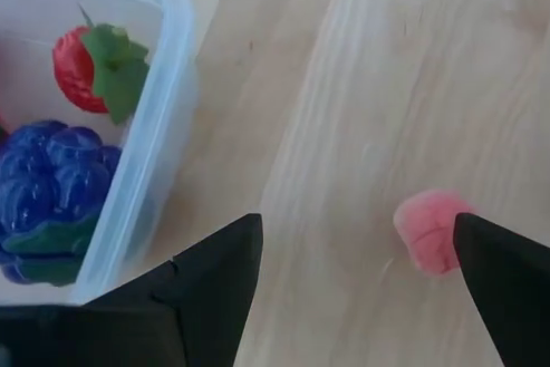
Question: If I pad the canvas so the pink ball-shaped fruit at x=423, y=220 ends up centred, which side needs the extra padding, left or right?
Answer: right

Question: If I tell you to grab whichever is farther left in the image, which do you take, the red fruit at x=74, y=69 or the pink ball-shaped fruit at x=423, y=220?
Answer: the red fruit

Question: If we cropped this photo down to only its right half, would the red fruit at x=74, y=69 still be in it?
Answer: no

